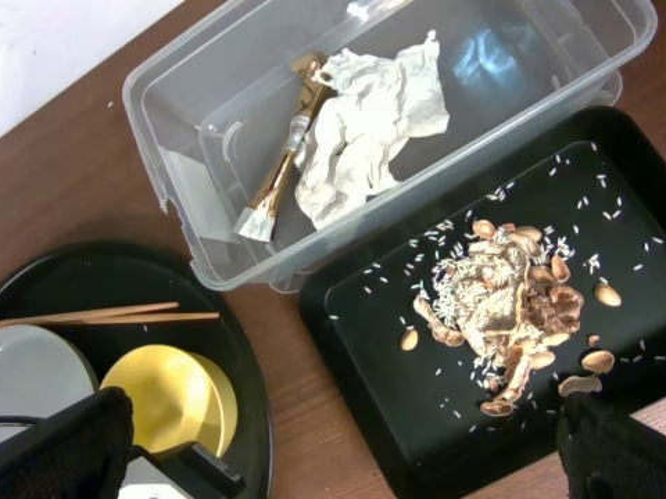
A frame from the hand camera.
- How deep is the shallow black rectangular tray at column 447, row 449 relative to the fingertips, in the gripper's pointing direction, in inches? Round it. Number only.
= 7
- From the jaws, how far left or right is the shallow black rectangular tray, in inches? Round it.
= 3 to the right
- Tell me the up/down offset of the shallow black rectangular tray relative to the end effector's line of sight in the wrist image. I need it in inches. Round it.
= 8 down
